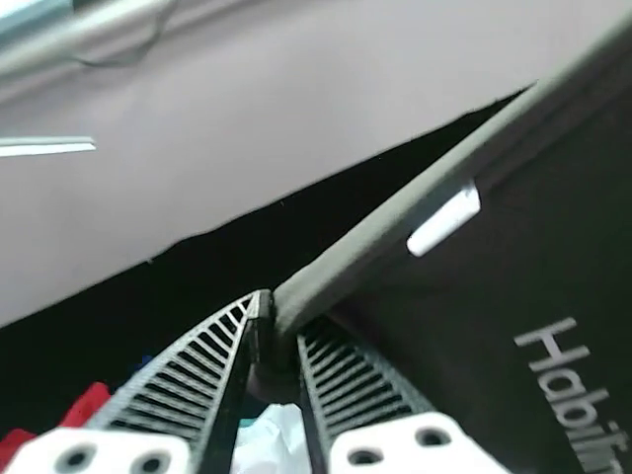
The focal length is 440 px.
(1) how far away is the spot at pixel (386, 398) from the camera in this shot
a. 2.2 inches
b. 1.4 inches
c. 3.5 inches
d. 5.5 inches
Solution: c.
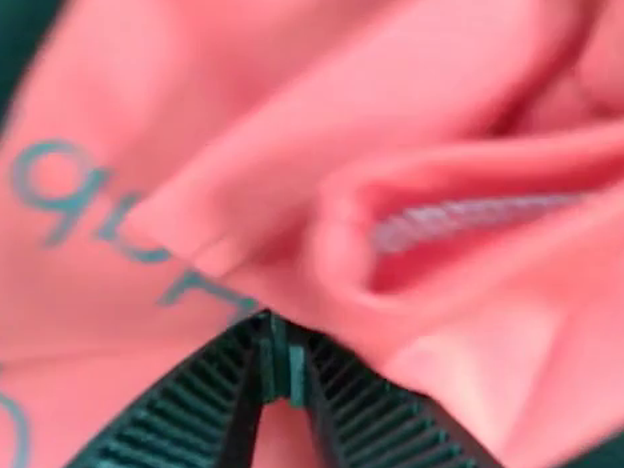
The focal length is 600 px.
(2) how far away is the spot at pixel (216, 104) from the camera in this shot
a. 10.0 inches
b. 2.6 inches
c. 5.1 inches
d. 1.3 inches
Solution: c.
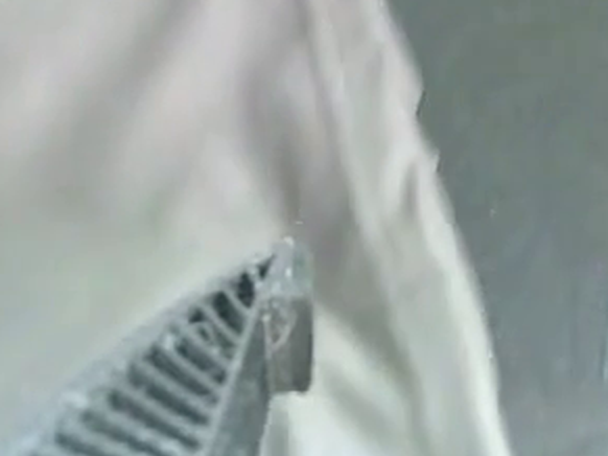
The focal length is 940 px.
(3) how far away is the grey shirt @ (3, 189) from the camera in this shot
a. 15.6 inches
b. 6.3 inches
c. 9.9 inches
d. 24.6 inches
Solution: c.
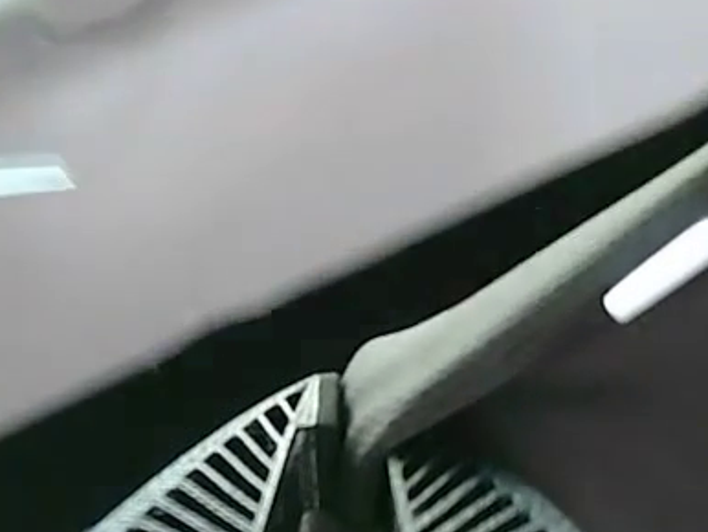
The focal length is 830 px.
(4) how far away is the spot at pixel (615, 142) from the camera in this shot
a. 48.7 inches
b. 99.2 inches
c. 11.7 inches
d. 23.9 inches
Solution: d.
